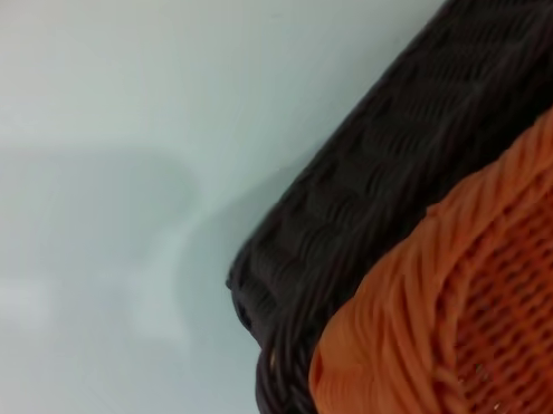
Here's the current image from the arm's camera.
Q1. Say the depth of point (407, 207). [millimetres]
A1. In this image, the depth of point (407, 207) is roughly 231 millimeters.

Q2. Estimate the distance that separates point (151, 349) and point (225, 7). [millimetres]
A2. Taking depth into account, point (151, 349) and point (225, 7) are 157 millimeters apart.

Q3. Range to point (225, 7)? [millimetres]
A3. The estimated depth of point (225, 7) from the camera is 282 millimeters.

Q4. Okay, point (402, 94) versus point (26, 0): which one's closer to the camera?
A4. Of point (402, 94) and point (26, 0), the shallower in depth is point (26, 0).

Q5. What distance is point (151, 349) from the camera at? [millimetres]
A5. Point (151, 349) sits 316 millimeters from the camera.

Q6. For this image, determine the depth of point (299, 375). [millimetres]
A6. Relative to the camera, point (299, 375) sits at a depth of 229 millimeters.

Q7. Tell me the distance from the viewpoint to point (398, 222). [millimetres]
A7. The camera sees point (398, 222) at a depth of 231 millimeters.

